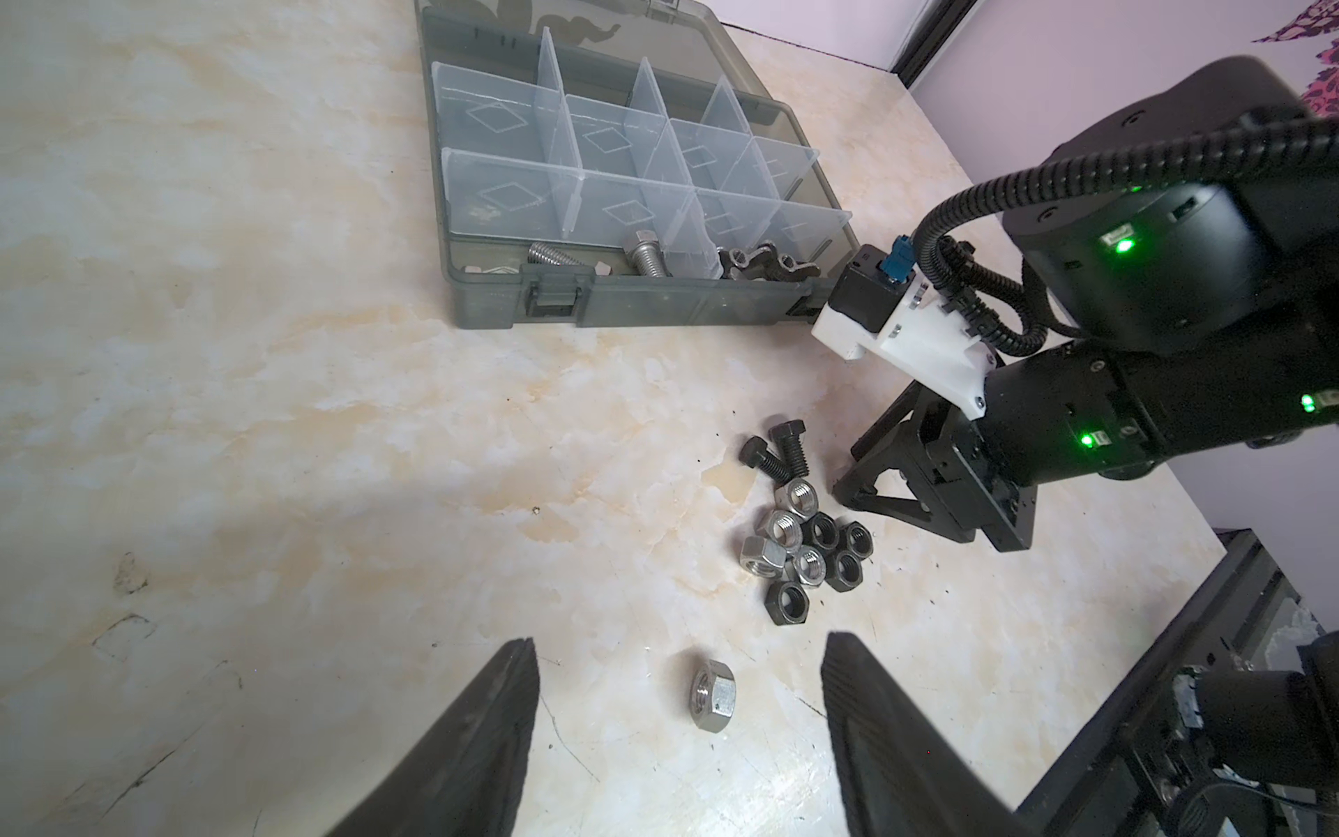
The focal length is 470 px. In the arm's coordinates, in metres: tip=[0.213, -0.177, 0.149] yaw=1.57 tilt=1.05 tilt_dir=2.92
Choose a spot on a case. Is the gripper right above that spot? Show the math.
Case: at (653, 307)
Going straight down, the gripper lands at: (555, 688)
Error right in the picture ≈ 0.030 m
Error up in the picture ≈ 0.188 m
Picture right, in the arm's axes = (cos(yaw), sin(yaw)) = (cos(1.57), sin(1.57)) = (0.001, 1.000)
Picture up, in the arm's axes = (-sin(yaw), cos(yaw)) = (-1.000, 0.001)
Move = error right · picture right + error up · picture up = 0.030 · (0.001, 1.000) + 0.188 · (-1.000, 0.001) = (-0.188, 0.030) m
New position = tip + move = (0.213, -0.177) + (-0.188, 0.030) = (0.025, -0.147) m
Distance to move = √((-0.188)² + 0.030²) = 0.190 m
Lined up (within 0.02 m)? 0.190 ≥ 0.02, so no
